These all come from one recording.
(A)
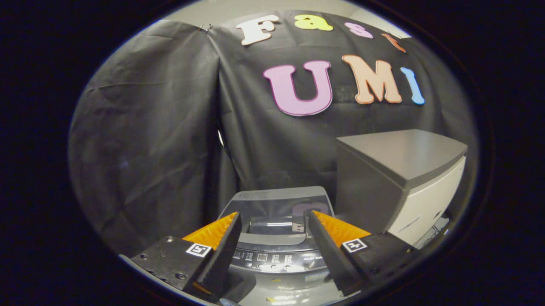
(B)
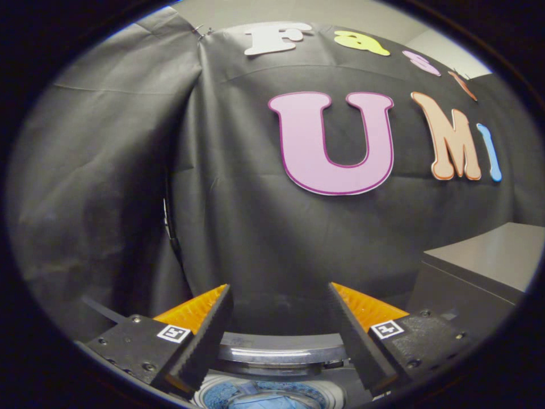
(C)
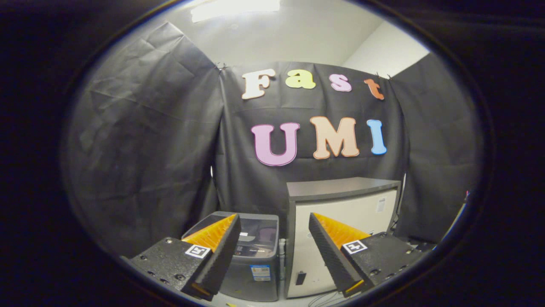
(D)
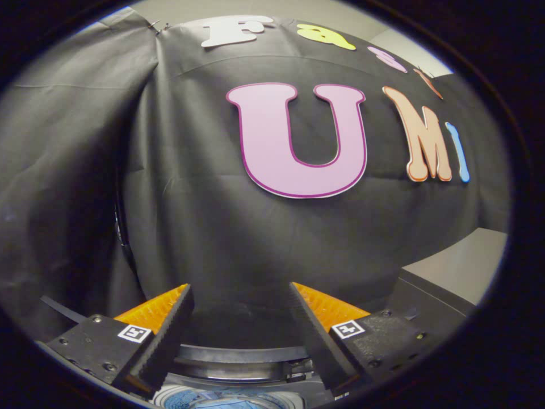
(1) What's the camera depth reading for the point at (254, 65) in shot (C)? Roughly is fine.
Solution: ~80 centimetres
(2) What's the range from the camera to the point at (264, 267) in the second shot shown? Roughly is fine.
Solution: ~32 centimetres
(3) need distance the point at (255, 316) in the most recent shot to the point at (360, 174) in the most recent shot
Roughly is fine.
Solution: ~37 centimetres
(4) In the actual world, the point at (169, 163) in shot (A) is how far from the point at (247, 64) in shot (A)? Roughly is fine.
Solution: ~51 centimetres
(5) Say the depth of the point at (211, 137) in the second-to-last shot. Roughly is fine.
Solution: ~73 centimetres
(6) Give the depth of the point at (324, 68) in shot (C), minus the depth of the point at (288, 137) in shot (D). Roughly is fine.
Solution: 54 centimetres
